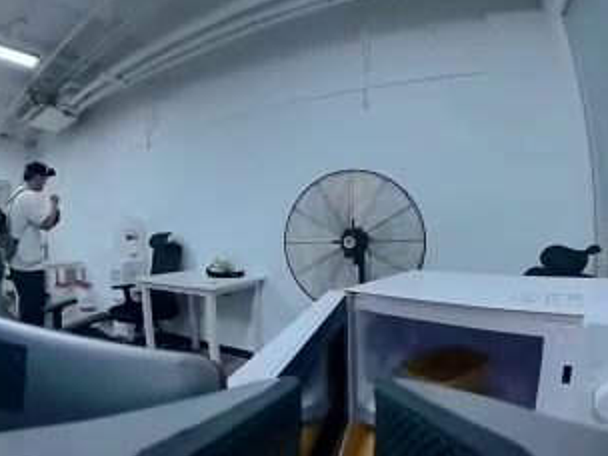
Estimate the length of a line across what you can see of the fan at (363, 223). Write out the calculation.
Actual size: about 77.1 cm
Opposite edges: (285, 247), (417, 208)
Size in pixels = sqrt((417 - 285)^2 + (247 - 208)^2) = 138 px
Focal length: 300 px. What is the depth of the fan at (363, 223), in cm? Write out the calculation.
Depth = focal length * actual size / size in pixels = 300 * 77.1 / 138 = 167.6 cm
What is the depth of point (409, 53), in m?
2.005
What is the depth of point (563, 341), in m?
0.283
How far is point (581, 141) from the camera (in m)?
1.516
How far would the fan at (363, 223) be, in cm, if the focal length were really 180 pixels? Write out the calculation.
Depth = focal length * actual size / size in pixels = 180 * 77.1 / 138 = 100.6 cm
